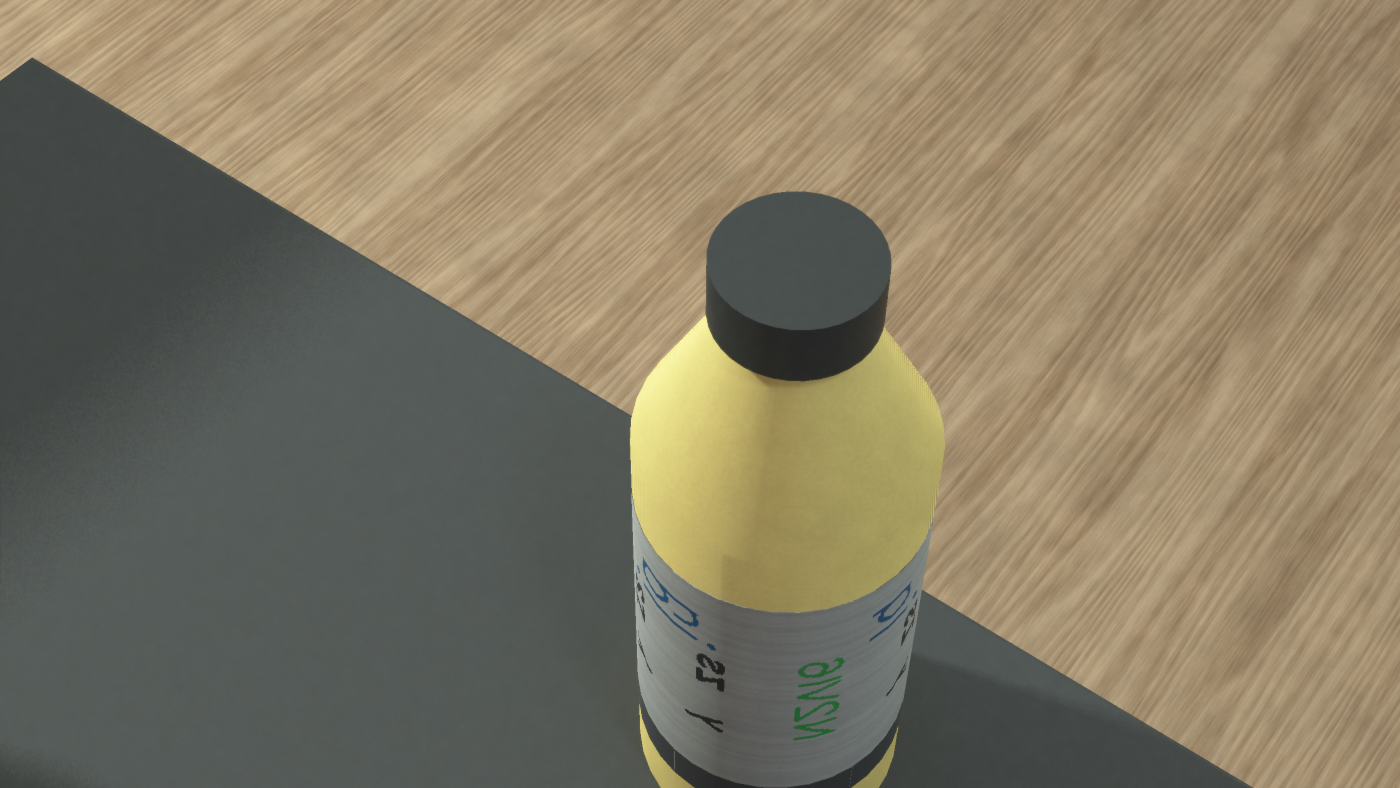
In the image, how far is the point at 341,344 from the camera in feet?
1.708

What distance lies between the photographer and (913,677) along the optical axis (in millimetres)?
462

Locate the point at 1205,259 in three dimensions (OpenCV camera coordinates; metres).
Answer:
(0.437, -0.116, 1.782)

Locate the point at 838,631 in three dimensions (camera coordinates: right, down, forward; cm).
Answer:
(2.5, 4.3, 37.3)

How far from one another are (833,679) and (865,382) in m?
0.070

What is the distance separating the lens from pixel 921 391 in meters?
0.364

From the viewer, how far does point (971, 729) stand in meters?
0.455

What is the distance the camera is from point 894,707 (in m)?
0.420

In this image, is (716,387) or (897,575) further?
(897,575)

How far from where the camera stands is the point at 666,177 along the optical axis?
6.030 feet

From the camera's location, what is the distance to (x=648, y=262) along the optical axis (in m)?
1.776

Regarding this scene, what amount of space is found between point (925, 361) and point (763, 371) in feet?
4.554

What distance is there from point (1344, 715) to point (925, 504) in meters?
1.245

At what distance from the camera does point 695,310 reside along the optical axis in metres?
1.743

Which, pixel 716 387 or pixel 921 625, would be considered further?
pixel 921 625

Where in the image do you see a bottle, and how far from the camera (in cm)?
(782, 511), 34.8 cm

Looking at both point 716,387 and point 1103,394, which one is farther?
point 1103,394

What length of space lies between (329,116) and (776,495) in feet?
5.243
